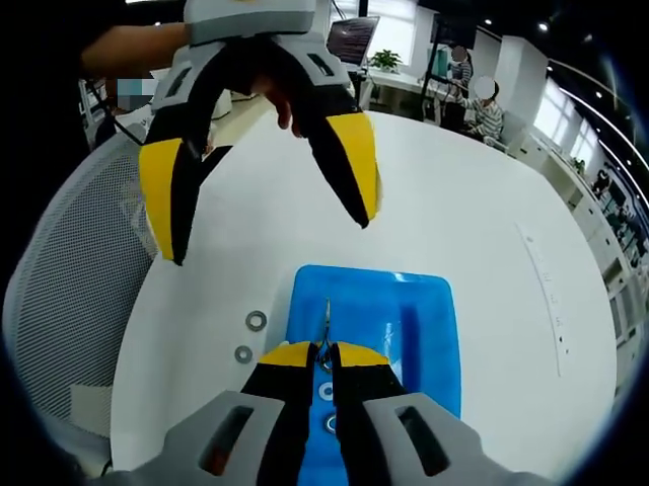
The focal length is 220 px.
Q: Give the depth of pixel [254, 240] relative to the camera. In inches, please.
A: 9.2
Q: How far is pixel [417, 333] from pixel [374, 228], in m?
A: 0.135
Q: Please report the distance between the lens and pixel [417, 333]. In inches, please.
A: 6.7
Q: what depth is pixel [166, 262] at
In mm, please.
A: 205
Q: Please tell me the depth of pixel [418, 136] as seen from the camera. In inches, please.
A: 18.6
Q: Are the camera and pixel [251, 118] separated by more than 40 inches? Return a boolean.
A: true
